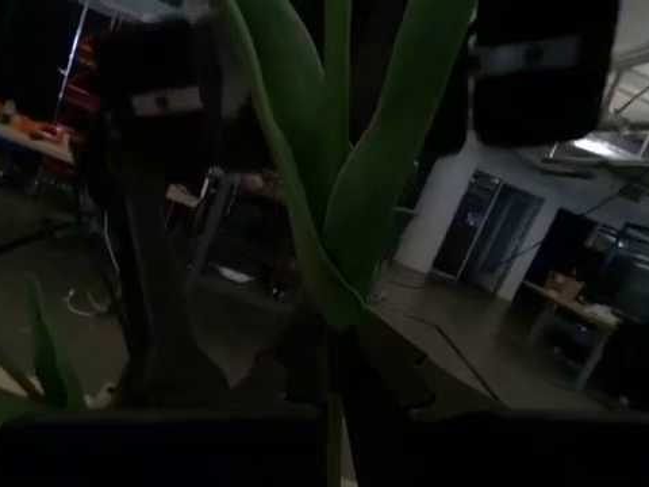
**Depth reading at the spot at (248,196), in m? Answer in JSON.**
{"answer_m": 2.50}

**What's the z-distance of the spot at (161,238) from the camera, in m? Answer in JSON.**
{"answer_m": 0.39}

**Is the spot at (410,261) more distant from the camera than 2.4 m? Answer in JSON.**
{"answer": true}

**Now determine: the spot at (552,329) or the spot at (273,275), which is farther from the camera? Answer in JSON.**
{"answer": "spot at (552,329)"}

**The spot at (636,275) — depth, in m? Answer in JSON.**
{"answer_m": 4.79}

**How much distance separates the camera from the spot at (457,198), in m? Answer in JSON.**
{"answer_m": 5.26}

